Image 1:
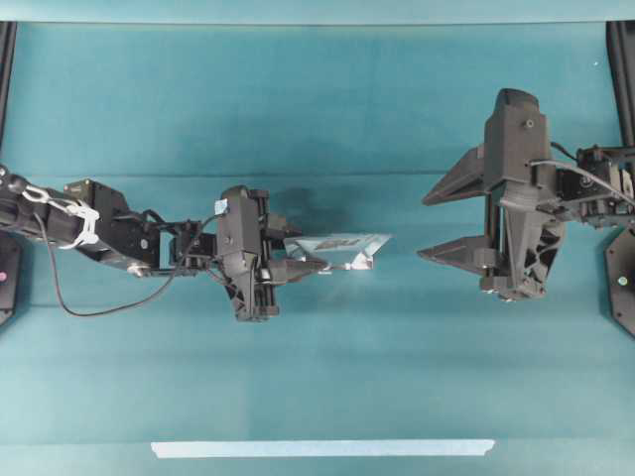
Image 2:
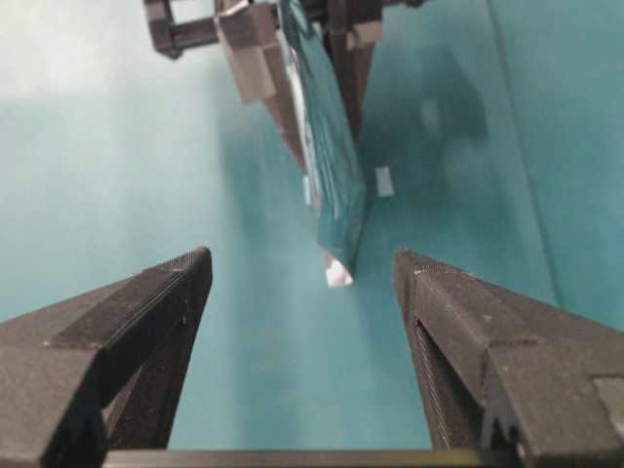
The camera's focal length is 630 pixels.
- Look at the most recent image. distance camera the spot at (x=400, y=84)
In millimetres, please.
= 400
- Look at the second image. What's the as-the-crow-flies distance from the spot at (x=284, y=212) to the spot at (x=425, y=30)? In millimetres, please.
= 150
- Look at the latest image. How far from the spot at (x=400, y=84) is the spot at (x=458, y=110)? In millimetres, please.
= 40
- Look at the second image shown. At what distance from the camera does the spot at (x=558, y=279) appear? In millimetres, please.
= 364
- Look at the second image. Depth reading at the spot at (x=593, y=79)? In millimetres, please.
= 392
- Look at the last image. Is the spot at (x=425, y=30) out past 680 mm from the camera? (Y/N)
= N.
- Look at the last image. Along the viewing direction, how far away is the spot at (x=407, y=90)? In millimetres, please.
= 399
